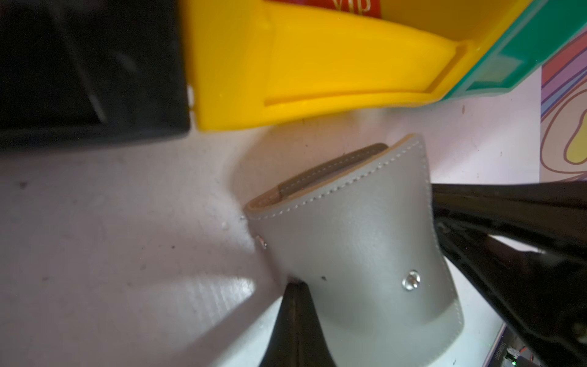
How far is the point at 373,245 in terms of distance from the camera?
0.267ft

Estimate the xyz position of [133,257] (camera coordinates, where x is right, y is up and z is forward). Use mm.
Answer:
(-55, -24, 69)

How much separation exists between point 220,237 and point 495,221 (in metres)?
0.108

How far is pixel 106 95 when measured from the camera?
0.035 metres

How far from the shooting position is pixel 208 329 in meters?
0.082

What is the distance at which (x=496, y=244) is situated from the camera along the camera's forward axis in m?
0.098

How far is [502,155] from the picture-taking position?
261 millimetres

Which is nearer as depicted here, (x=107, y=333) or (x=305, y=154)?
(x=107, y=333)

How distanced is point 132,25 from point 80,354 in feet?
0.296

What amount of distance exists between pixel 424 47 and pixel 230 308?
122mm

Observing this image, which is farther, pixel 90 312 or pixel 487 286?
pixel 487 286

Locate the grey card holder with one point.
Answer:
(349,248)

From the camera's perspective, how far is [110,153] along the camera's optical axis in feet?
0.212

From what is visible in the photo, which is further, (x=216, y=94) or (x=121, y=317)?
(x=121, y=317)

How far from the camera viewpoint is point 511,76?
152 millimetres

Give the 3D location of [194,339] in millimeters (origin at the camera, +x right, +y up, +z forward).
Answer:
(-39, -58, 80)

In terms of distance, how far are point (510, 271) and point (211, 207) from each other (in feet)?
0.436

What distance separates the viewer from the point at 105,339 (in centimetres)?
6.7
